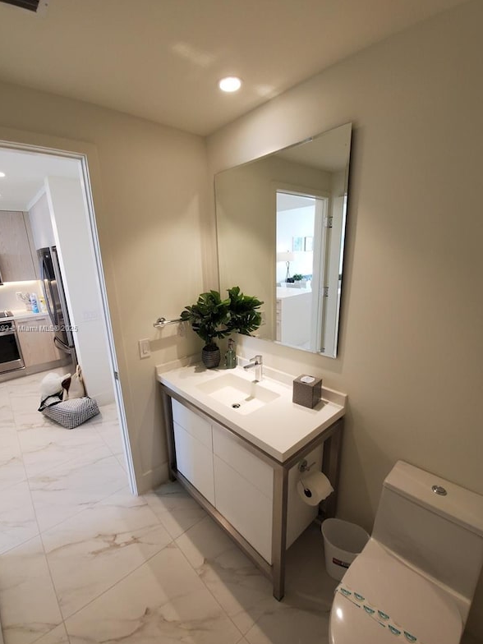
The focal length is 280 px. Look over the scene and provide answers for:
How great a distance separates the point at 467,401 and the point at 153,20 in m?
1.78

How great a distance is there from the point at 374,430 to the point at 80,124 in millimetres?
2164

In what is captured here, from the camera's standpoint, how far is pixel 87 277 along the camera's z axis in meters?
3.09

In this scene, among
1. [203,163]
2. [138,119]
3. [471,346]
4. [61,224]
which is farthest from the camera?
[61,224]

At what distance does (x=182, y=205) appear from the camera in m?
1.94

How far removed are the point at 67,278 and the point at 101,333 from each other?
27.1 inches

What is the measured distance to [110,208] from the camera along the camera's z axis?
1.64 m

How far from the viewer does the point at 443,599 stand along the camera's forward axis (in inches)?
41.2

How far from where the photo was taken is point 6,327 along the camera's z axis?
4.01m

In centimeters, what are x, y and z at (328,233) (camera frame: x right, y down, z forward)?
(43, -44, 144)

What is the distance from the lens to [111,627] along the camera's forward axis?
1273 millimetres

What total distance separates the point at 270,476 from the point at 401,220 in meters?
1.23

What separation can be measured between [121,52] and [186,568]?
8.02 ft

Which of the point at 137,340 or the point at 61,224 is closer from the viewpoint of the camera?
the point at 137,340

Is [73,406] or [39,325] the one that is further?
[39,325]

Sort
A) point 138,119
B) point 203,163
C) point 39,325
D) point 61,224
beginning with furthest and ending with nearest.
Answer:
1. point 39,325
2. point 61,224
3. point 203,163
4. point 138,119

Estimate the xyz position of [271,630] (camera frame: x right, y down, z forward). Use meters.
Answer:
(0.13, 1.40, 1.26)

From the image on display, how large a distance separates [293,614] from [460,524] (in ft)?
2.92

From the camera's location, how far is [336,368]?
4.97ft

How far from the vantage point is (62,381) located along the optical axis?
3.12m

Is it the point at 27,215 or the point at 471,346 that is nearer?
the point at 471,346

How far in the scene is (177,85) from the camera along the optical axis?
4.51 feet

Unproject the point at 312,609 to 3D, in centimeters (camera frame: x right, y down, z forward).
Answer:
(34, 138, 134)
